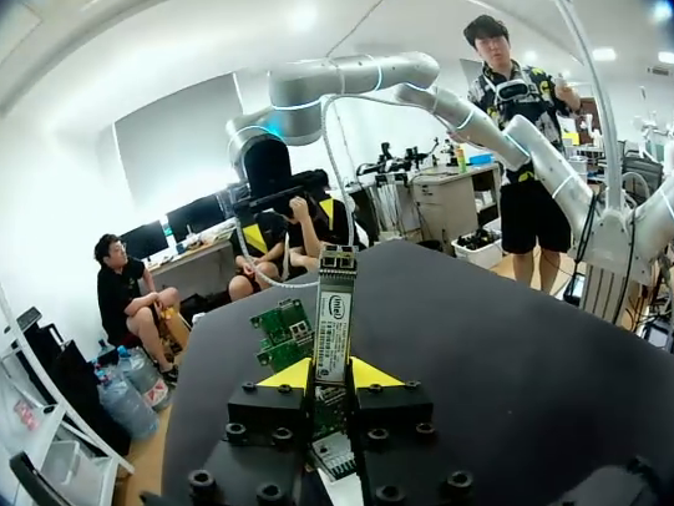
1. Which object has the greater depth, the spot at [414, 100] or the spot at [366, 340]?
The spot at [414, 100] is more distant.
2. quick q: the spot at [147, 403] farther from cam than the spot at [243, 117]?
Yes
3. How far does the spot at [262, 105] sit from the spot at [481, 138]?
Approximately 2687 mm.
